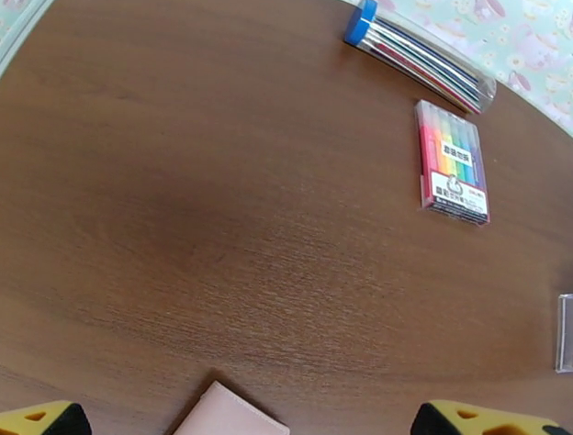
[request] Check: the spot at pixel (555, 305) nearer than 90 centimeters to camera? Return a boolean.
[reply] true
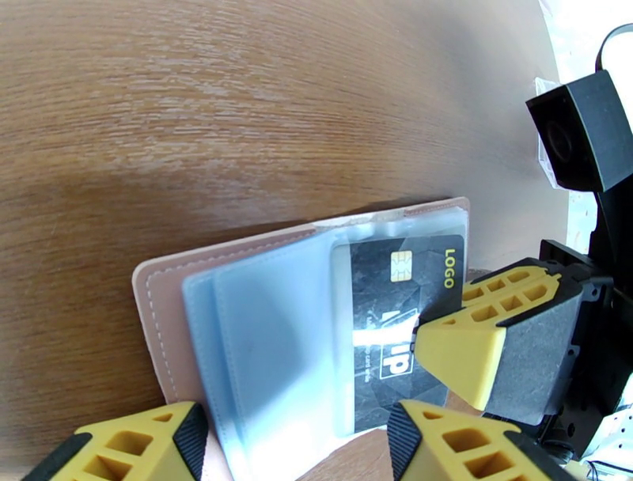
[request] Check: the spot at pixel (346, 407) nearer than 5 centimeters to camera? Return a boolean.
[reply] false
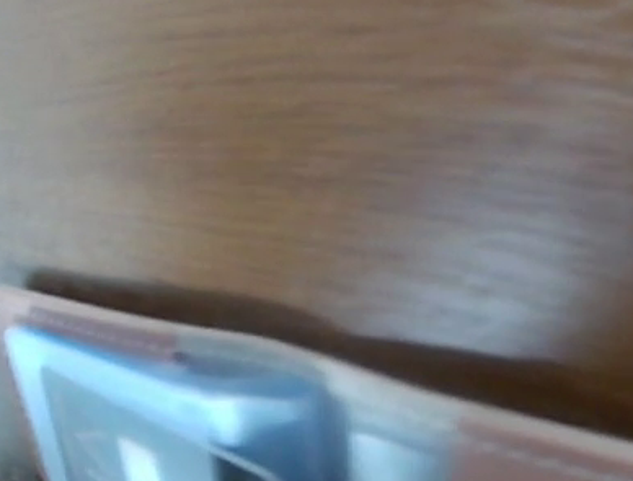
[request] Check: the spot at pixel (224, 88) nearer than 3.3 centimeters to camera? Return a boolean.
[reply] false
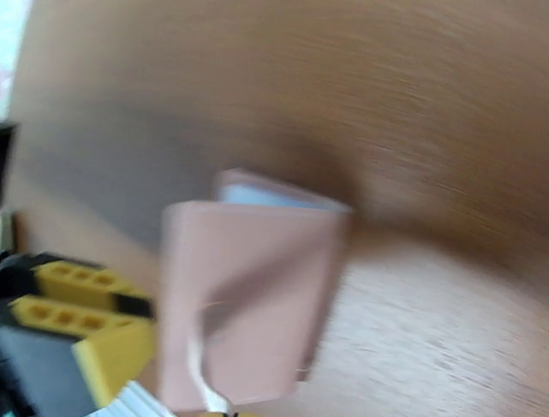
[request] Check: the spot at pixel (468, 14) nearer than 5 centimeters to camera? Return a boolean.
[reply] false
